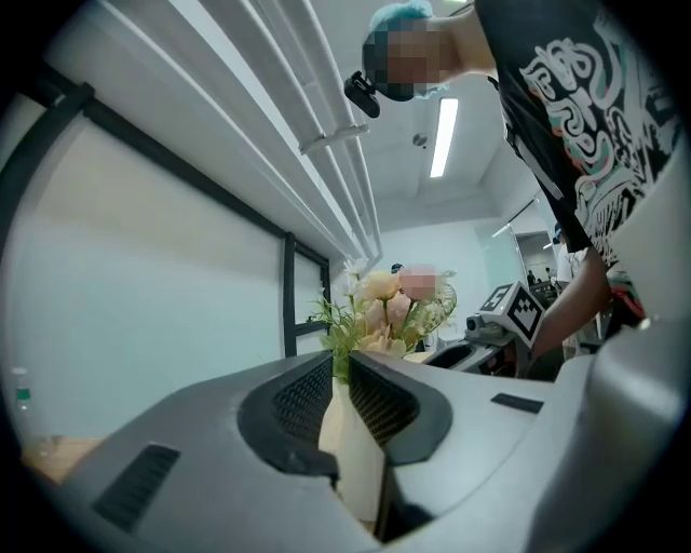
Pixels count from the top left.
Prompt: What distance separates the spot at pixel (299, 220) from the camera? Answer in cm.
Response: 130.3

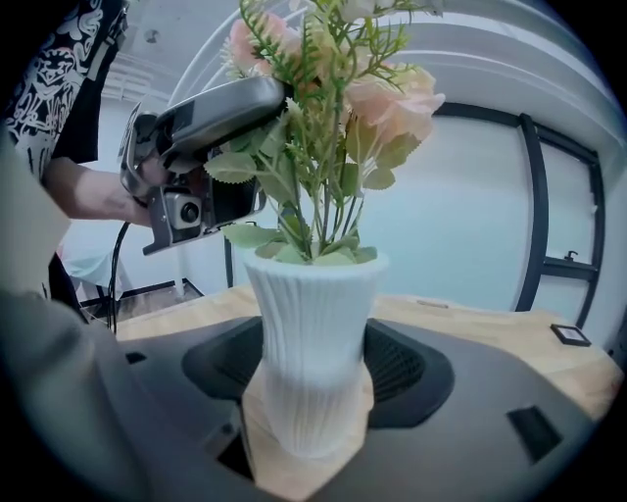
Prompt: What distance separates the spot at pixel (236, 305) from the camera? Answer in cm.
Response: 42.8

